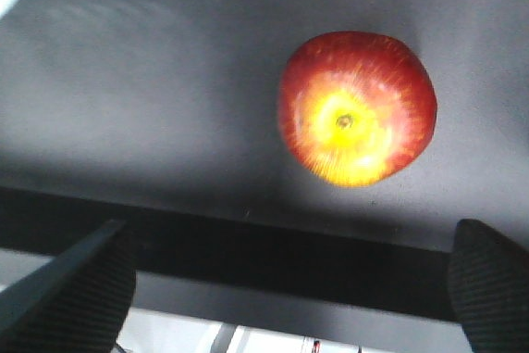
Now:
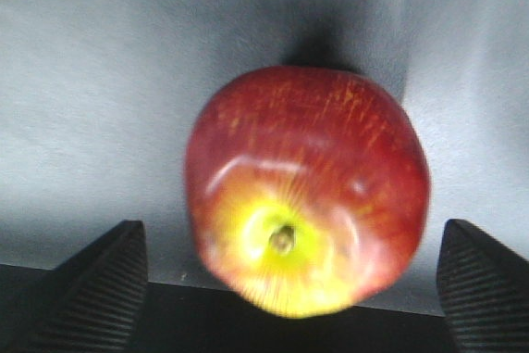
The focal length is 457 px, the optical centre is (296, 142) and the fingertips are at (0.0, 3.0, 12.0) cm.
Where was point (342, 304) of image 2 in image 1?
[379, 171]
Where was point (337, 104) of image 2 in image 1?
[380, 41]
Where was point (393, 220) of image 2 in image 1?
[414, 108]
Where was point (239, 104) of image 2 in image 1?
[320, 43]
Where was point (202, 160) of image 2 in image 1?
[296, 73]
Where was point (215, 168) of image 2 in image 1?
[306, 75]
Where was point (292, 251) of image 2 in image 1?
[350, 128]
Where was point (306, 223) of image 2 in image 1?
[360, 109]
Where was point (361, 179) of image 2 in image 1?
[395, 80]
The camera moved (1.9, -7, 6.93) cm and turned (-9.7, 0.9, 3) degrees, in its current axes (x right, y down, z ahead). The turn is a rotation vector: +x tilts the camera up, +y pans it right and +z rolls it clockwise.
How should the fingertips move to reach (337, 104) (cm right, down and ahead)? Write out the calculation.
Same point in image 1: (380, 41)
Lens distortion: small
Without the rotation = (380, 41) rotated by (9.7, -0.9, -3) degrees = (369, -48)
Parallax in y = -48 − 104 = -152 px
Pixels from centre = -48 − 142 = -190 px
Depth = (focal length × move down − pixels from centre × move ahead) ÷ parallax = (457 × (-7) − (-190) × 6.93) ÷ (-152) = (-3199 − (-1316.7)) ÷ (-152) = -1882.3 ÷ (-152) = 12.4 cm
Right of the camera = (x − centre x) × depth ÷ focal length = (337 − 296) × 12.4 ÷ 457 = 1.1 cm
Down from the camera = (y − centre y) × depth ÷ focal length = (104 − 142) × 12.4 ÷ 457 = -1.0 cm
From the fingertips = (right, down, depth) − fingertips = (1.1, -1.0, 12.4) − (0.0, 3.0, 12.0) = (1.1, -4.0, 0.4) cm
Between the fingers? no
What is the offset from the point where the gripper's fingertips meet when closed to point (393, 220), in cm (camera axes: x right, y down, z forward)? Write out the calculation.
Same point in image 1: (414, 108)
Lens distortion: small
Without the rotation = (414, 108) rotated by (9.7, -0.9, -3) degrees = (406, 23)
Parallax in y = 23 − 220 = -197 px
Pixels from centre = 23 − 142 = -119 px
Depth = (focal length × move down − pixels from centre × move ahead) ÷ parallax = (457 × (-7) − (-119) × 6.93) ÷ (-197) = (-3199 − (-824.67)) ÷ (-197) = -2374.33 ÷ (-197) = 12.1 cm
Right of the camera = (x − centre x) × depth ÷ focal length = (393 − 296) × 12.1 ÷ 457 = 2.6 cm
Down from the camera = (y − centre y) × depth ÷ focal length = (220 − 142) × 12.1 ÷ 457 = 2.1 cm
From the fingertips = (right, down, depth) − fingertips = (2.6, 2.1, 12.1) − (0.0, 3.0, 12.0) = (2.6, -0.9, 0.1) cm
Between the fingers? maybe
